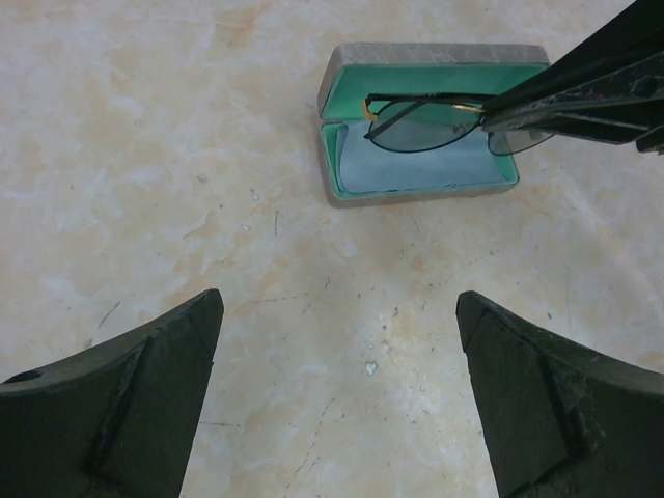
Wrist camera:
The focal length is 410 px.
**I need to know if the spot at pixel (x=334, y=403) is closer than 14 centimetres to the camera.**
no

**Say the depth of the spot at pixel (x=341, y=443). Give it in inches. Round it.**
approx. 10 inches

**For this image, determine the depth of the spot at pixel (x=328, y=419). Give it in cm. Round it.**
approx. 26 centimetres

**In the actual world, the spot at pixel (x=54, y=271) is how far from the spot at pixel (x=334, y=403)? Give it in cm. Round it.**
approx. 19 centimetres

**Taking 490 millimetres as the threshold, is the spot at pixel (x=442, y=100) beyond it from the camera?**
no

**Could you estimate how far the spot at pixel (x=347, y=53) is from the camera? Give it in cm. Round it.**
approx. 24 centimetres

